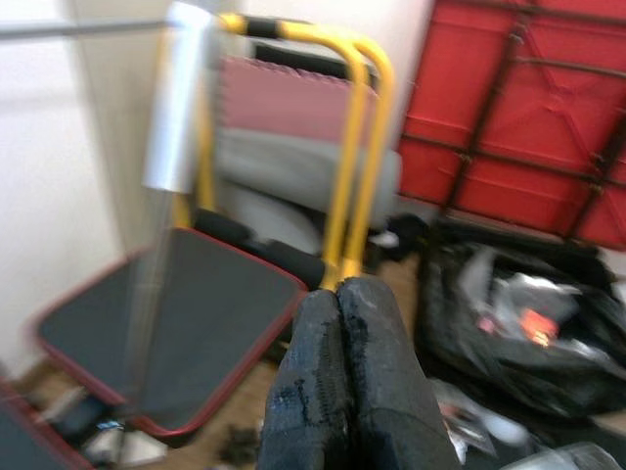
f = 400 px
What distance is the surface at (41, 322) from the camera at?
52.8 cm
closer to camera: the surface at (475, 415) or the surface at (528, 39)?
The surface at (475, 415)
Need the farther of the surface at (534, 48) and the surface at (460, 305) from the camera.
The surface at (534, 48)
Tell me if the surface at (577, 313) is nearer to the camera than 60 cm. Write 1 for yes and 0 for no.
0
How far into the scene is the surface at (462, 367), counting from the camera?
91.3 cm
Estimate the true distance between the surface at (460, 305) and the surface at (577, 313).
36.9 cm
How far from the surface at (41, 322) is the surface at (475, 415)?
93.6 cm
